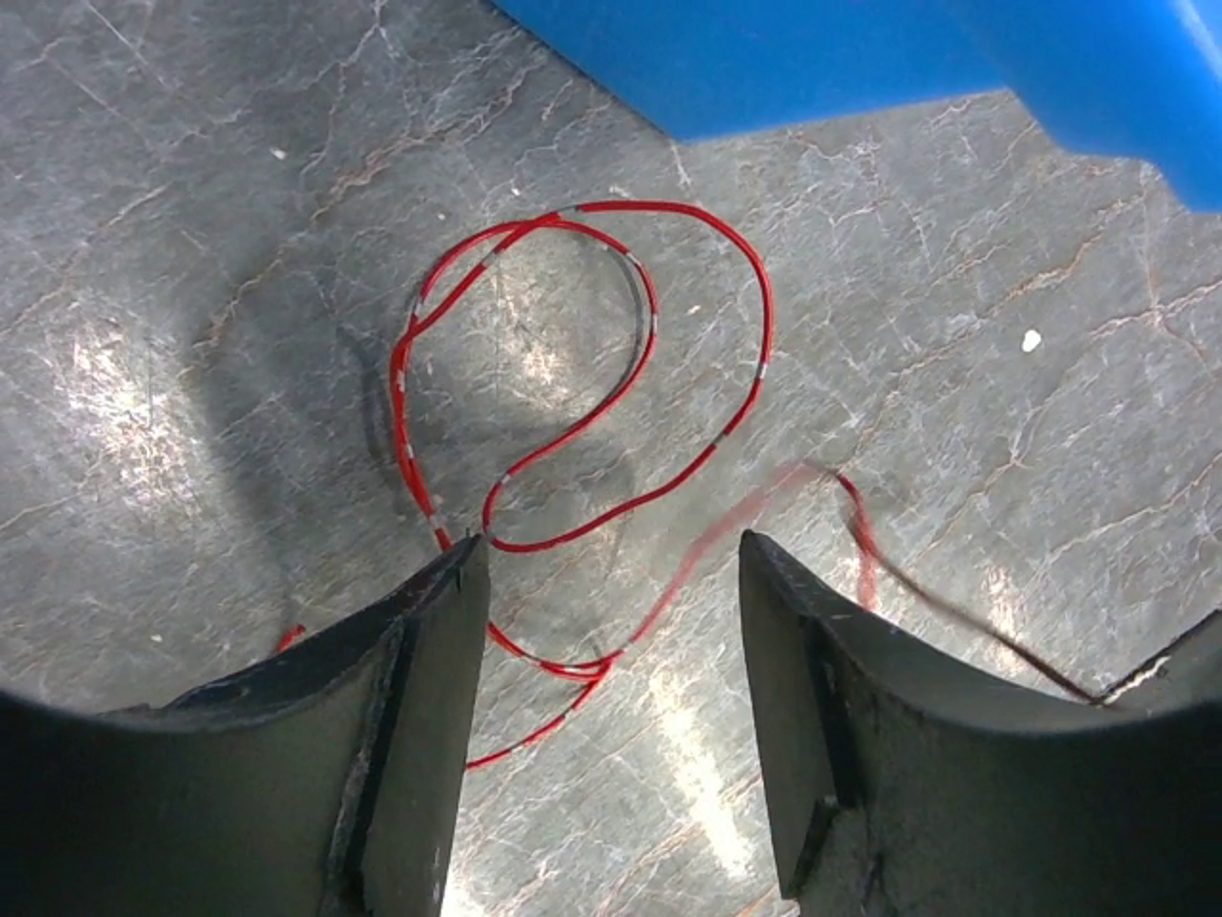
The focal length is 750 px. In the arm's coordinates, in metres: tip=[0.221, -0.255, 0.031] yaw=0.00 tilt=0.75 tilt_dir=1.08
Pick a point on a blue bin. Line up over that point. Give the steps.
Blue bin: at (1117, 77)
Spot straight below the gripper: (571, 526)
Error right in the picture ≈ 0.011 m
Error up in the picture ≈ 0.070 m
Picture right, in the arm's axes = (cos(yaw), sin(yaw)) = (cos(0.00), sin(0.00)) = (1.000, 0.000)
Picture up, in the arm's axes = (-sin(yaw), cos(yaw)) = (0.000, 1.000)
Move = error right × picture right + error up × picture up = 0.011 × (1.000, 0.000) + 0.070 × (0.000, 1.000) = (0.011, 0.070) m
Target = tip + move = (0.221, -0.255) + (0.011, 0.070) = (0.232, -0.185) m
Distance to move = √(0.011² + 0.070²) = 0.071 m
Lined up already (within 0.02 m)? 0.071 ≥ 0.02, so no
